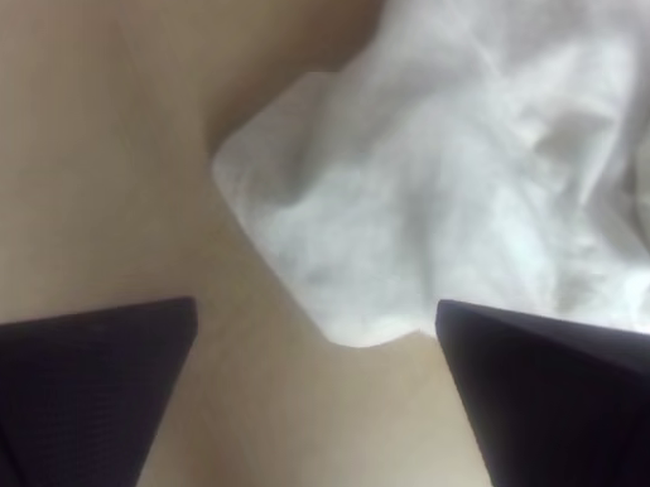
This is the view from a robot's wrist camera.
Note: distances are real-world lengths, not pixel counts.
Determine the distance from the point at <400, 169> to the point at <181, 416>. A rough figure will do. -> 118 mm
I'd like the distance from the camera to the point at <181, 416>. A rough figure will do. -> 145 mm
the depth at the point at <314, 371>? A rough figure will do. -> 150 mm
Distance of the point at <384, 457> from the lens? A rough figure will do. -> 151 mm
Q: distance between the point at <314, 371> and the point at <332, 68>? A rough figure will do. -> 112 mm
